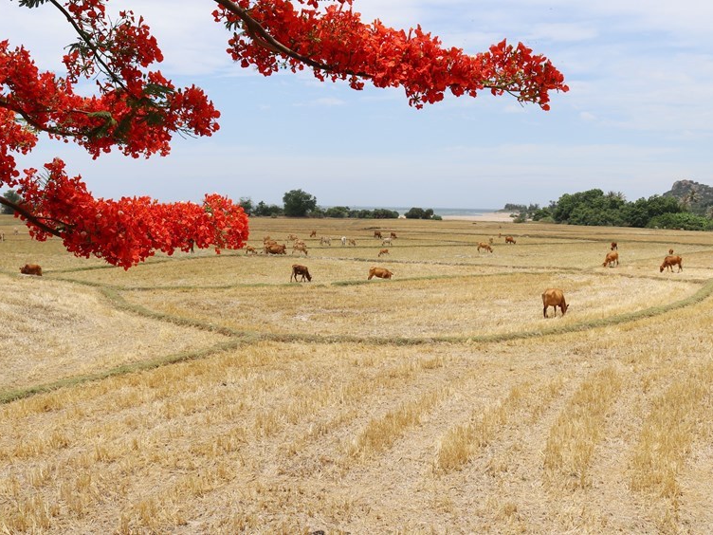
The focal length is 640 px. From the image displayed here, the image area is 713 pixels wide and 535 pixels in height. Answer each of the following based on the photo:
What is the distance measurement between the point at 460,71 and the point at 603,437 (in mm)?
5996

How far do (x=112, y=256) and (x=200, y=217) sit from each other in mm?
1122

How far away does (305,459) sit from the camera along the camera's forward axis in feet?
28.3

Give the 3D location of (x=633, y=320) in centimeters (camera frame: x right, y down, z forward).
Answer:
(890, 169, 2065)

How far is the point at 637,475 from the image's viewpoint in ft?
26.0

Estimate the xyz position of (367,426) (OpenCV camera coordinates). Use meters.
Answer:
(0.17, 2.44, 9.84)

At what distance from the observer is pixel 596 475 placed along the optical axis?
8075mm

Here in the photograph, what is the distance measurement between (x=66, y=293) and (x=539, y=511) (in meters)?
21.2

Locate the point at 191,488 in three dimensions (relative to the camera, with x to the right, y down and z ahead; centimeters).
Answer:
(-197, 263, 759)

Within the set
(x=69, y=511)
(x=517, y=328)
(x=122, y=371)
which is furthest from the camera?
(x=517, y=328)

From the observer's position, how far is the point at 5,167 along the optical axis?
8.24 meters

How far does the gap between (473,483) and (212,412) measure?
15.7ft

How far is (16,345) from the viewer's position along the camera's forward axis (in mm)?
16210

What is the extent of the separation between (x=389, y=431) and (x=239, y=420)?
8.16ft

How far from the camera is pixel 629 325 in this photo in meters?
19.5

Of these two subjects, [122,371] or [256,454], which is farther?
[122,371]

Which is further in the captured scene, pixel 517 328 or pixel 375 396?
pixel 517 328

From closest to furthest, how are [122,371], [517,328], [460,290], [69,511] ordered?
[69,511], [122,371], [517,328], [460,290]

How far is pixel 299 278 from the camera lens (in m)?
34.1

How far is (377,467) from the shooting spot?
8.39 meters

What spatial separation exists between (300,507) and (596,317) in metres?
16.3

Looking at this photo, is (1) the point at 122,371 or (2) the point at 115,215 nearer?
(2) the point at 115,215

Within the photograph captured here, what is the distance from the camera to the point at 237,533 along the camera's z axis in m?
6.65
